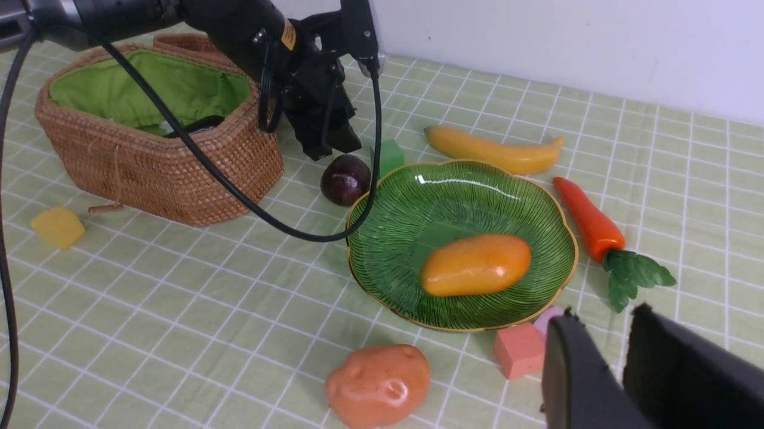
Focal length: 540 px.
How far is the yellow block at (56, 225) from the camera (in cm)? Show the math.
Real size: about 4.9 cm
Edge pixels: (44, 211), (73, 244)
Size in the image = sqrt((73 - 44)^2 + (244 - 211)^2) = 44 px
Distance = focal length * real size / size in the image = 540 * 4.9 / 44 = 60.1 cm
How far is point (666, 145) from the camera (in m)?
0.745
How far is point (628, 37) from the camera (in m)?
0.749
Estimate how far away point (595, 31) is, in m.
0.763
